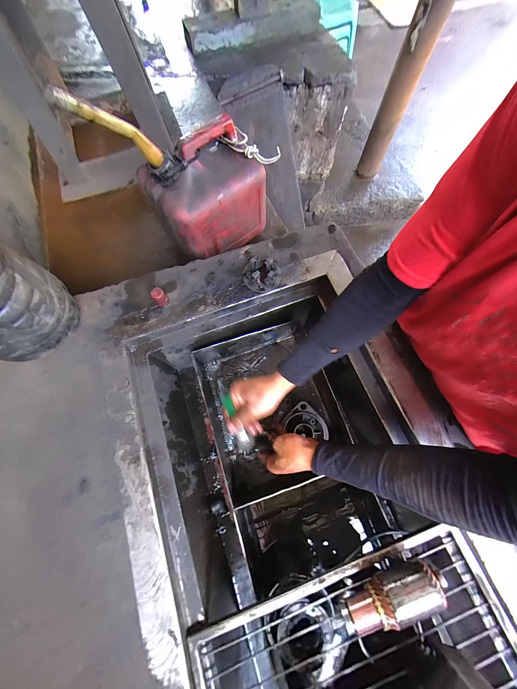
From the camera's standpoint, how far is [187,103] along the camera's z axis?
0.89m

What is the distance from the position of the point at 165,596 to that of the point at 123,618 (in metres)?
0.06

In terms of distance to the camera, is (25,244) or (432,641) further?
(25,244)

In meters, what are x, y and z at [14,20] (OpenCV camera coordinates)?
(-0.665, -0.883, 0.643)

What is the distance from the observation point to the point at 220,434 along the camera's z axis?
0.58 meters

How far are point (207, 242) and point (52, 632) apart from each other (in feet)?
2.29

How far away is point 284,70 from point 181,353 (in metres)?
1.20

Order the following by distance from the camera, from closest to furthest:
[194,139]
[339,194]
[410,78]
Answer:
[194,139], [410,78], [339,194]

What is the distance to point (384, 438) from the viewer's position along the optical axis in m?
0.44

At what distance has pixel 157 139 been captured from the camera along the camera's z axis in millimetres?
762

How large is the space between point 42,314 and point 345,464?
538 millimetres

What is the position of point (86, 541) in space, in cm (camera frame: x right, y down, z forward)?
(-25.9, 29.7, 35.5)

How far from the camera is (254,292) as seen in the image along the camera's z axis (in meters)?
0.49

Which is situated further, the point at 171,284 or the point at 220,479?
the point at 220,479

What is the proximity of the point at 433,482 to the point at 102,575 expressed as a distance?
1.565ft

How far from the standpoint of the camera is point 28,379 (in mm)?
429

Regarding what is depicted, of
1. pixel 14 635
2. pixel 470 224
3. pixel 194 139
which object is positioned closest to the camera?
pixel 470 224

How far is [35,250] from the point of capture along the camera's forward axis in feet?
2.10

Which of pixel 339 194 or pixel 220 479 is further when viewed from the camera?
pixel 339 194

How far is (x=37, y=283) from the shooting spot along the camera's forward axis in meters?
0.38

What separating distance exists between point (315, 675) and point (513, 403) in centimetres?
44.9

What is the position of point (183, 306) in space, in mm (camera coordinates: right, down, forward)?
(-152, -78, 482)

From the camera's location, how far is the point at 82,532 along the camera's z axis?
35.9 cm
